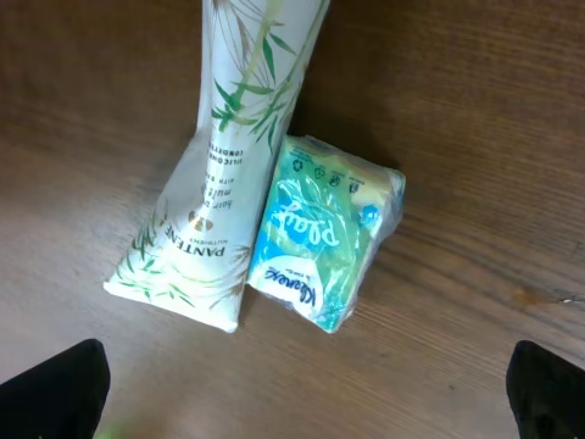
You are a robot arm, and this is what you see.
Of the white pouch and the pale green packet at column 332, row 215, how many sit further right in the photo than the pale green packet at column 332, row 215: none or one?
none

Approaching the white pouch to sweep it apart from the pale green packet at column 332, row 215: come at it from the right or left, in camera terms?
right

